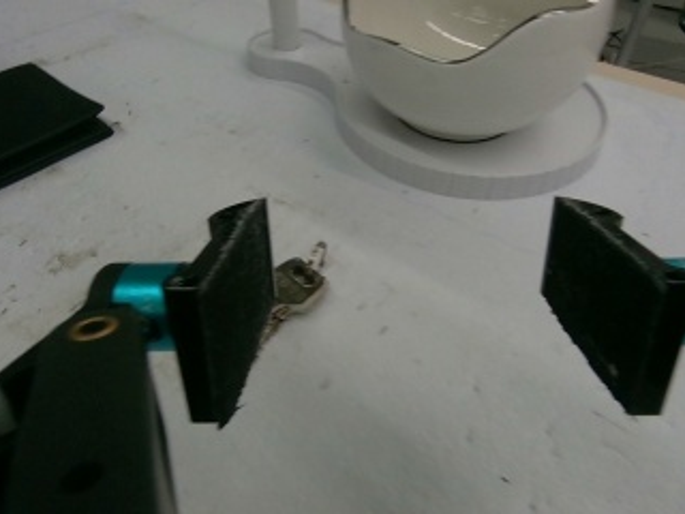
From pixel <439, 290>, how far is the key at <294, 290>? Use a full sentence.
The actual distance between pixel <439, 290> and the key at <294, 290> is close to 6.3 cm.

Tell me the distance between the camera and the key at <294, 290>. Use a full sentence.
The key at <294, 290> appears at a camera distance of 19.6 cm.

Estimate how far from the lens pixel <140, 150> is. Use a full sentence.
Looking through the camera, pixel <140, 150> is about 27.9 cm away.

